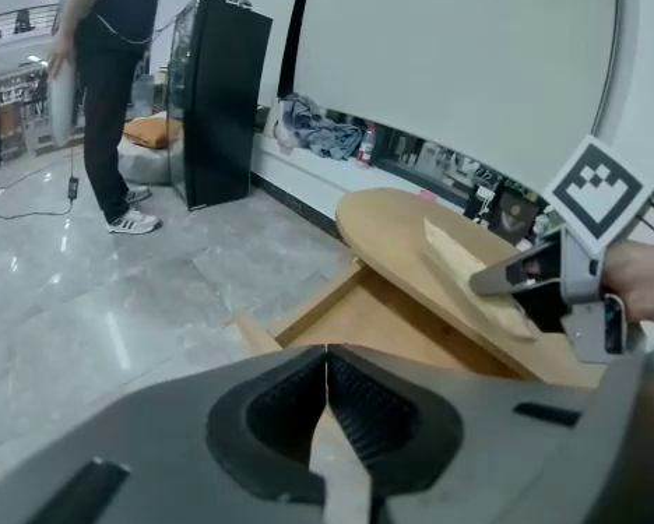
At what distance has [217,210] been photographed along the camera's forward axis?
3.570ft

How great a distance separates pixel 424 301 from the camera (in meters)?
0.270

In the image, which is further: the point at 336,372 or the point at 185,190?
the point at 185,190

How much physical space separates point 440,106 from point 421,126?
0.126m

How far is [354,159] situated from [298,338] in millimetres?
1076

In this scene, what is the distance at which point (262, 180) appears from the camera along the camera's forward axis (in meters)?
1.367

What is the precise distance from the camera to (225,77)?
0.713 m

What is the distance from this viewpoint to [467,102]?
63.1cm

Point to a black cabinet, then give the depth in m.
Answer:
(217, 105), 0.779 m

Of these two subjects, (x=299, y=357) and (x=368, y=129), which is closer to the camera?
(x=299, y=357)

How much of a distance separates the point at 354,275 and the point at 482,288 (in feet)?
0.661

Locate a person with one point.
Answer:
(125, 21)

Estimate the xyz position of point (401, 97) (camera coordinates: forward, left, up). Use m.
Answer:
(0.801, -0.365, 0.777)

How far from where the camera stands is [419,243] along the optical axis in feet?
1.239

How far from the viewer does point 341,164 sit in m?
1.010

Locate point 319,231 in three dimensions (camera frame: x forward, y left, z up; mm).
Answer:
(1182, 43, 174)

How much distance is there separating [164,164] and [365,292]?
1462 millimetres

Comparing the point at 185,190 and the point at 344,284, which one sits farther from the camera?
the point at 185,190

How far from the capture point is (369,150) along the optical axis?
961 mm
